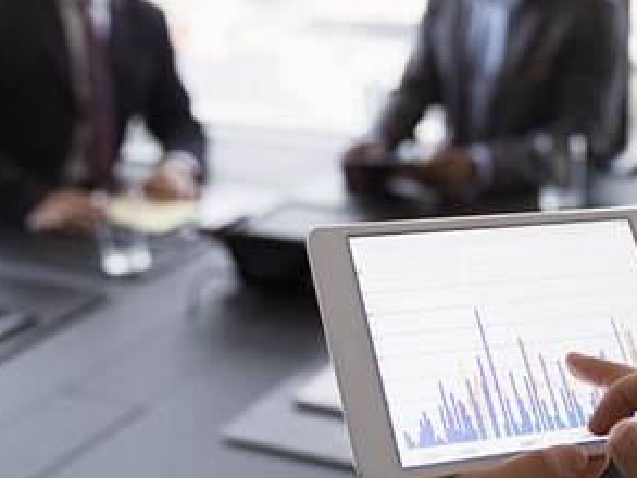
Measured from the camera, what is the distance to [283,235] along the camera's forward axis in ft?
6.79

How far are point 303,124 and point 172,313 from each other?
7.96 ft

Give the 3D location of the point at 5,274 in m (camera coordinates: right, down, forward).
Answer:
(-0.54, 0.06, 2.25)

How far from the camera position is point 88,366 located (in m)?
1.89

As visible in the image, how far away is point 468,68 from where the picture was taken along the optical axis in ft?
10.1

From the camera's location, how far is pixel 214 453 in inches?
63.5

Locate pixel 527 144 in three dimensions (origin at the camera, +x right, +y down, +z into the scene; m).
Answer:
(0.45, -0.20, 2.62)

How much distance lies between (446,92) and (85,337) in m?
1.45

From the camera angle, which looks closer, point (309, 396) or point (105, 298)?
point (309, 396)

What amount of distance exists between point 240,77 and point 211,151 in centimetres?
79

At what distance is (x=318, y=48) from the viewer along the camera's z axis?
429 centimetres

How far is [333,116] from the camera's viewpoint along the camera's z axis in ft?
14.3

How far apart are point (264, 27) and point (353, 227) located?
3.37 m

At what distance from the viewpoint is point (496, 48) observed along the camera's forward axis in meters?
3.00

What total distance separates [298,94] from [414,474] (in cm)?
354

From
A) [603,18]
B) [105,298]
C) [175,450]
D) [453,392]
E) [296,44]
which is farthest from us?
[296,44]

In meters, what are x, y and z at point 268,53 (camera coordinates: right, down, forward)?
(-0.18, -0.66, 4.40)

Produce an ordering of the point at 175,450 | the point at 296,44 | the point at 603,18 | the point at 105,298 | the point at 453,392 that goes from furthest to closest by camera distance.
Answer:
the point at 296,44 > the point at 603,18 > the point at 105,298 > the point at 175,450 > the point at 453,392

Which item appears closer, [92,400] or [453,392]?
[453,392]

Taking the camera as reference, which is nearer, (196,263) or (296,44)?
(196,263)

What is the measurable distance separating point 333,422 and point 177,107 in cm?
175

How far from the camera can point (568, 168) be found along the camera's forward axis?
2388 mm

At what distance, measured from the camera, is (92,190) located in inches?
115
